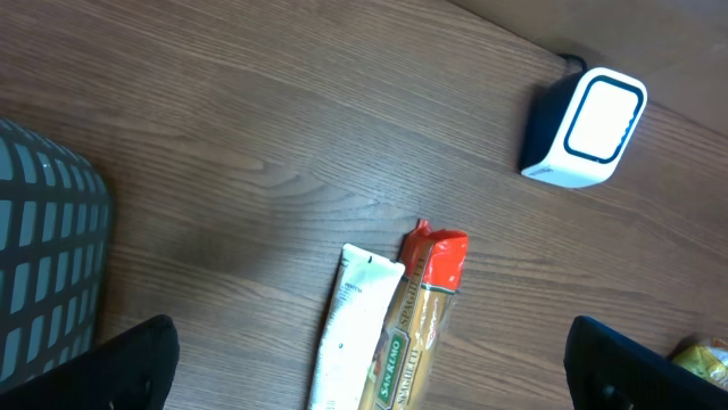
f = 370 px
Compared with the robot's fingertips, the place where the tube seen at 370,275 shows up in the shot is higher.
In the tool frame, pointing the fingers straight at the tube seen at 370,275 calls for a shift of 0.4 cm right and 16.3 cm down.
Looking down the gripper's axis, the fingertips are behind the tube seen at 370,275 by 24.6 cm.
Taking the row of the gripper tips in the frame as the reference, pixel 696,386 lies below it.
